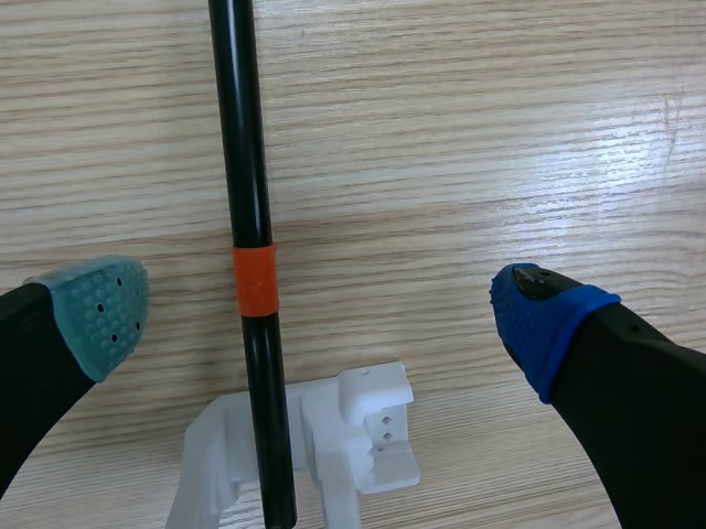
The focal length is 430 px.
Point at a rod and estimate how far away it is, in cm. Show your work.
Location: (245, 165)
Opposite edges: (234, 266), (273, 262)
Apparent size = sqrt((273 - 234)**2 + (266 - 262)**2) = 39 px
Real size ~ 1.2 cm
Depth = focal length * real size / apparent size = 430 * 1.2 / 39 = 13.2 cm
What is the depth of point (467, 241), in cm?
16.9
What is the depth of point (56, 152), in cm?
13.4
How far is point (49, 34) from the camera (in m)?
0.12
